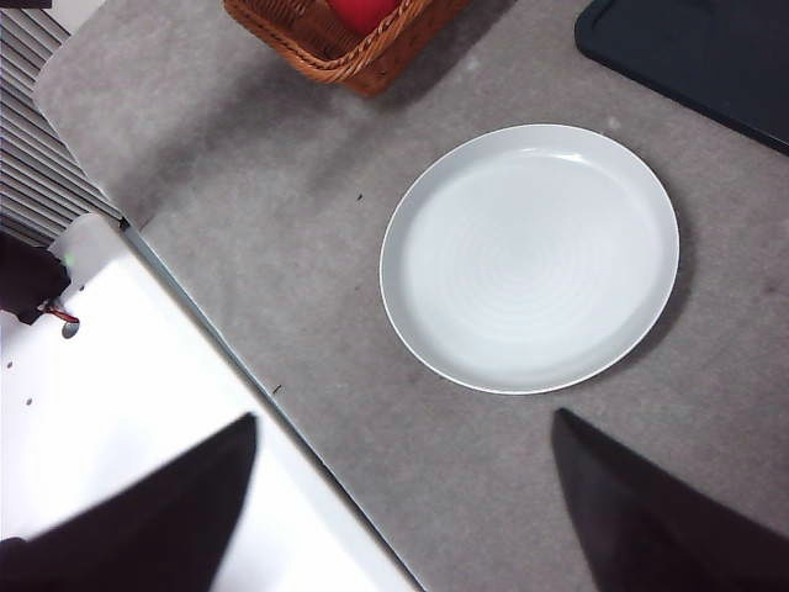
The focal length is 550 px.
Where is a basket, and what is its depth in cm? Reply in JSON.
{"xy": [324, 43], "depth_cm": 49.8}
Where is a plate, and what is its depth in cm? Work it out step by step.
Pixel: (530, 252)
Opposite edges: (382, 296), (676, 222)
Apparent span = √((676 - 382)² + (296 - 222)²) = 303 px
Actual span ≈ 18.6 cm
Depth = focal length · actual span / apparent span = 550 · 18.6 / 303 = 33.8 cm
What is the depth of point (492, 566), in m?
0.311
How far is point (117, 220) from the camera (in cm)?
54.0
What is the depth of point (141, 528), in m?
0.078
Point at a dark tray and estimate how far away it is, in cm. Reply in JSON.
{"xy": [713, 54], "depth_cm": 36.7}
